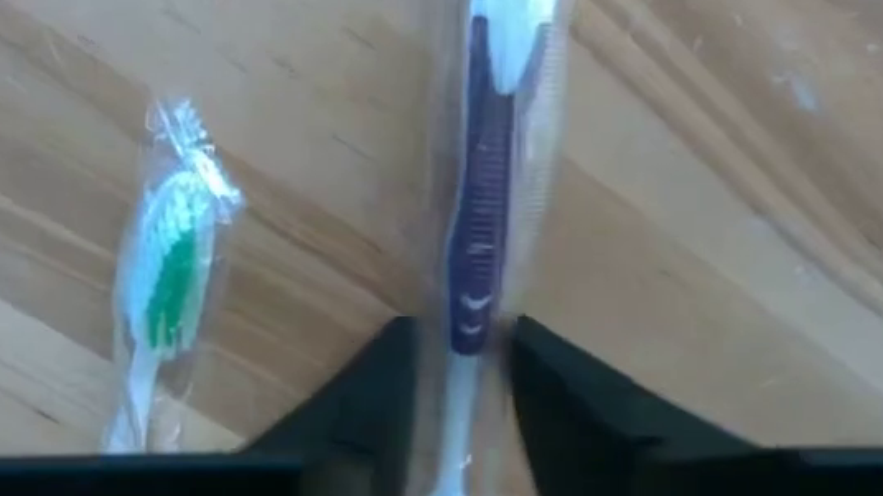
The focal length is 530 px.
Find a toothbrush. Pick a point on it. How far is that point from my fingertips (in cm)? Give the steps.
Where the fingertips would meet: pixel (469, 334), depth ≈ 10.9 cm
Toothbrush: pixel (163, 274), depth ≈ 9.1 cm
Ahead = object depth - fingertip depth = 9.1 - 10.9 = -1.8 cm
Right of the fingertips ≈ -5.4 cm
Down from the fingertips ≈ -1.3 cm
Distance = √(ahead² + right² + down²) = √((-1.8)² + (-5.4)² + (-1.3)²) = 5.8 cm
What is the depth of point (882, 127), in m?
0.090
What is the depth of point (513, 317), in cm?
9.9
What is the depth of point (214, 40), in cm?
8.4
